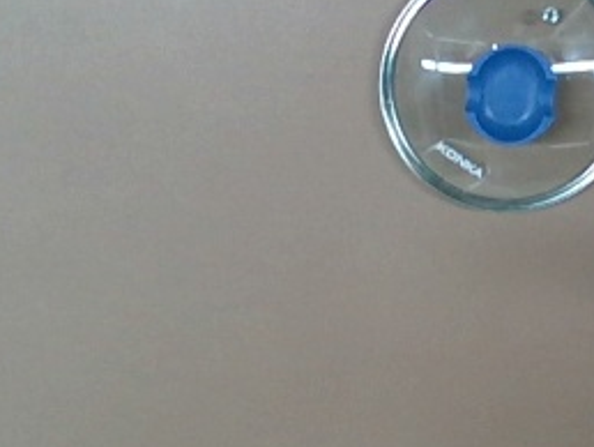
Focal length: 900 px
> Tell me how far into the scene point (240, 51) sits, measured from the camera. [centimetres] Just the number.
61.2
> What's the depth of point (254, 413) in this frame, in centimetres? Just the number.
67.6
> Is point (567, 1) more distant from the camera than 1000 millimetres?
no
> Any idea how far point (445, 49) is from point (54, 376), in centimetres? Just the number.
37.6
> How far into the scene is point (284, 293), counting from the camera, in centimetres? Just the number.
64.9
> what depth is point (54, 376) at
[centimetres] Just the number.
69.6
